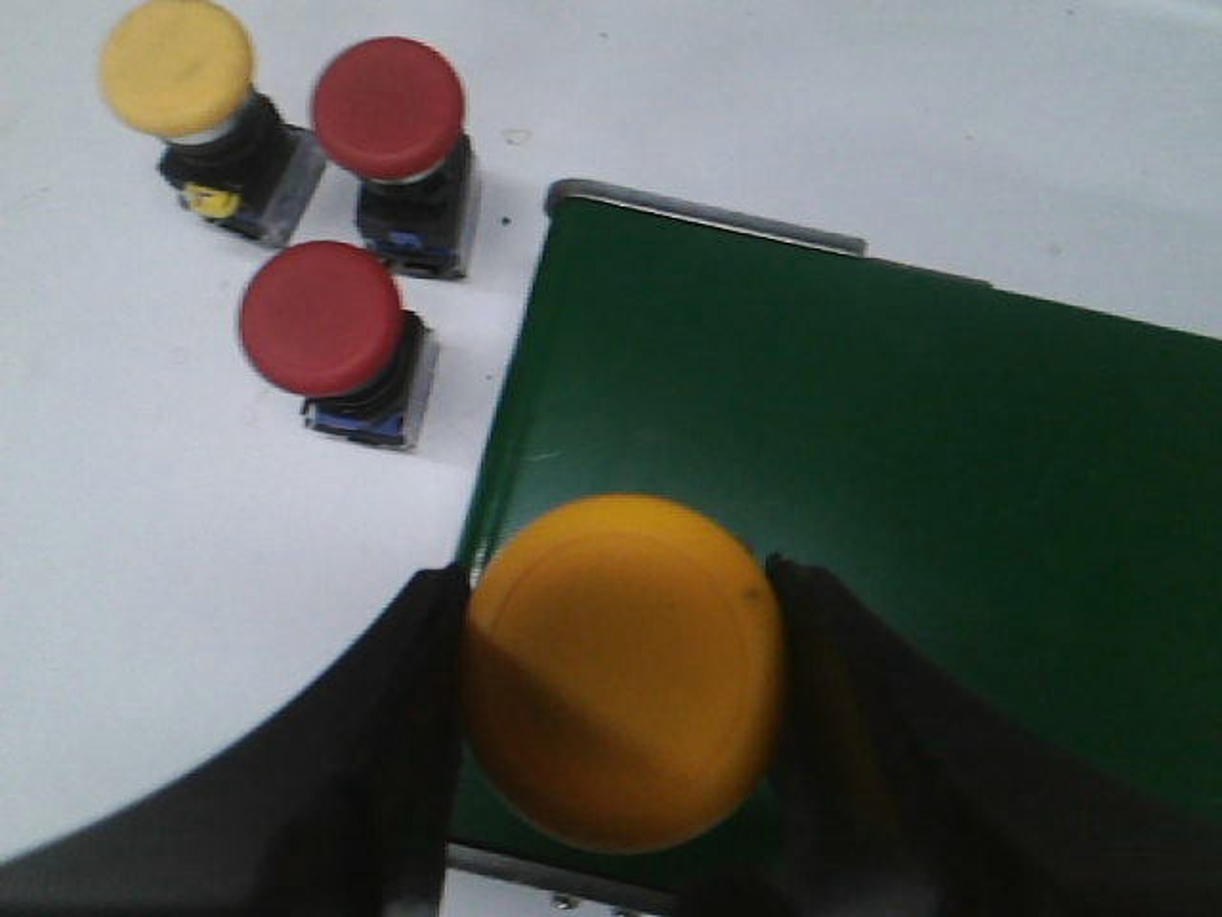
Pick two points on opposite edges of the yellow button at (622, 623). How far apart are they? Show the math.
Physical size ≈ 3.9 cm
Edges: (622, 495), (622, 851)
Size in the image = 851 − 495 = 356 px
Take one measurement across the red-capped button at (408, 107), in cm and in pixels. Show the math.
Physical size ≈ 3.7 cm
Edges: (314, 107), (463, 107)
Size in the image = 463 − 314 = 149 px
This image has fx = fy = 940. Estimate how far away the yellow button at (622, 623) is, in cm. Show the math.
Depth = focal length × physical size ÷ size in the image = 940 × 3.9 ÷ 356 = 10.3 cm
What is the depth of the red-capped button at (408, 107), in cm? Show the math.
Depth = focal length × physical size ÷ size in the image = 940 × 3.7 ÷ 149 = 23.3 cm
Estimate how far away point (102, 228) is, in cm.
30.5
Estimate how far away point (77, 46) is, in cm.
32.0
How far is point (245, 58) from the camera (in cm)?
23.9
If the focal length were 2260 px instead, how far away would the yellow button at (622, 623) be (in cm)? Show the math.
Depth = focal length × physical size ÷ size in the image = 2260 × 3.9 ÷ 356 = 24.8 cm
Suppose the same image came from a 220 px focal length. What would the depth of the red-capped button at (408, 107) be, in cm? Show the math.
Depth = focal length × physical size ÷ size in the image = 220 × 3.7 ÷ 149 = 5.5 cm
